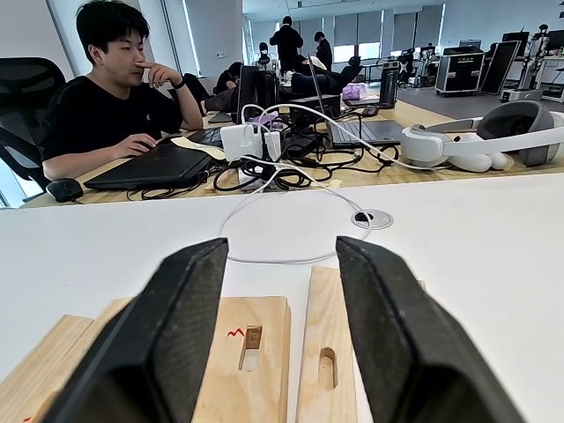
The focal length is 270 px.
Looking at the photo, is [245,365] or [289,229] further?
[289,229]

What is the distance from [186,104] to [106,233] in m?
1.016

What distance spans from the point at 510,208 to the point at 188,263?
0.472m

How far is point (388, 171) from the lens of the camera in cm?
57.8

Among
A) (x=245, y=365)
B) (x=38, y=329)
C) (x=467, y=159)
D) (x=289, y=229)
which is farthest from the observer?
(x=467, y=159)

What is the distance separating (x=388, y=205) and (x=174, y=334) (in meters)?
0.418

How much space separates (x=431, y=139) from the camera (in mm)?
513

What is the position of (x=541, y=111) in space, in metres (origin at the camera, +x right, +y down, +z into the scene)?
(0.476, -0.214, 0.482)

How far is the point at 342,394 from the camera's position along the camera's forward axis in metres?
0.170

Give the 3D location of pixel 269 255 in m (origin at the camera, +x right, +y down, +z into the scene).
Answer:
(-0.015, 0.034, 0.342)

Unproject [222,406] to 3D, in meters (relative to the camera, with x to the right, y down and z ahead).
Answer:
(-0.036, 0.111, 0.167)

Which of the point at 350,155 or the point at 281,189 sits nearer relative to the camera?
the point at 281,189

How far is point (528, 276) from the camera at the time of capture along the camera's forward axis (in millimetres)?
271

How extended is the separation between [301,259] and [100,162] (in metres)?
0.913

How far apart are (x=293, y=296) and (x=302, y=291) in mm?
12

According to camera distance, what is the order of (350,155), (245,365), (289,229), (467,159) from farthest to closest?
(350,155) → (467,159) → (289,229) → (245,365)

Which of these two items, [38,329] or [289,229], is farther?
[289,229]

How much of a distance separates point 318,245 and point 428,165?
35.1cm

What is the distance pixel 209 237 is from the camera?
394mm

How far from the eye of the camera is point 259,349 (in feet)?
0.677

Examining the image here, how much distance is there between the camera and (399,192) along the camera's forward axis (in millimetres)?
463

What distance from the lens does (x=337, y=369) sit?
18.4cm

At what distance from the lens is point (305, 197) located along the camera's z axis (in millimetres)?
481
